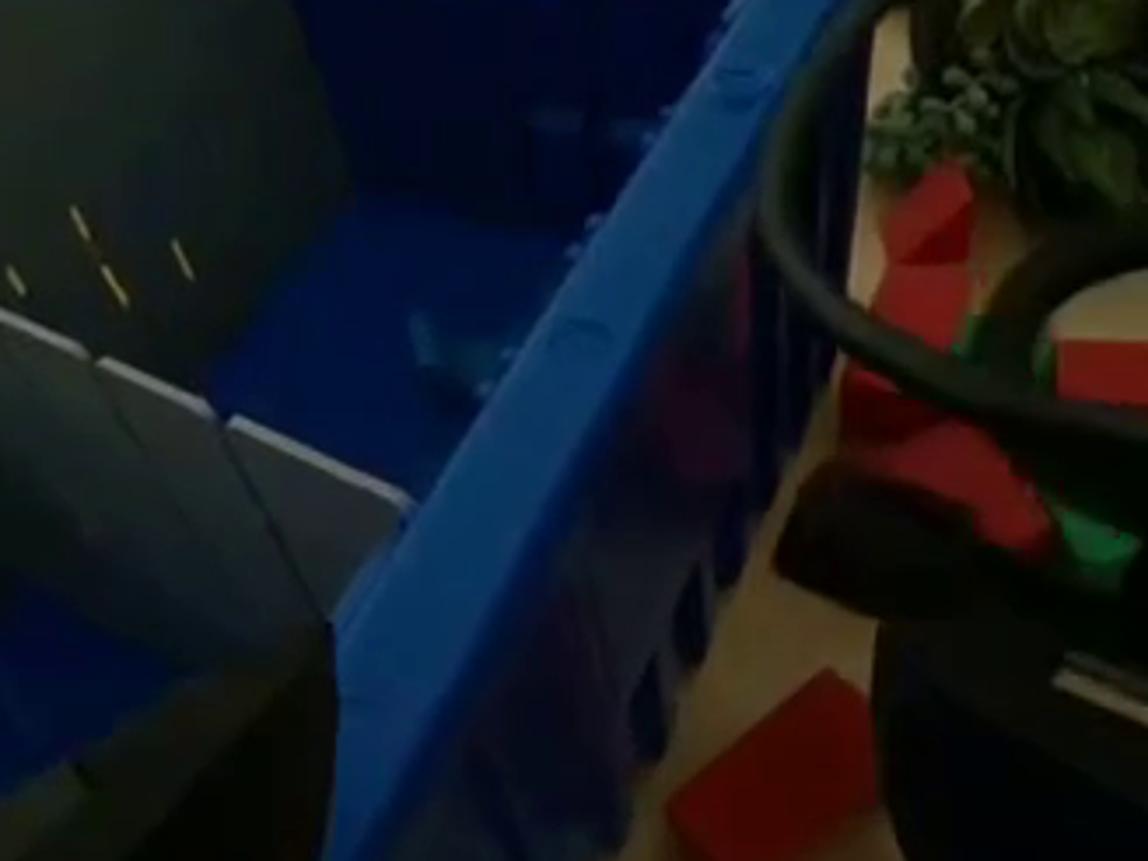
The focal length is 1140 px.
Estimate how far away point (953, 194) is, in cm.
42.3
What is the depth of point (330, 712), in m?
0.104
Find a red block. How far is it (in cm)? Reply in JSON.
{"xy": [778, 796], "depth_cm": 28.9}
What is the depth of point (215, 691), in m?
0.089
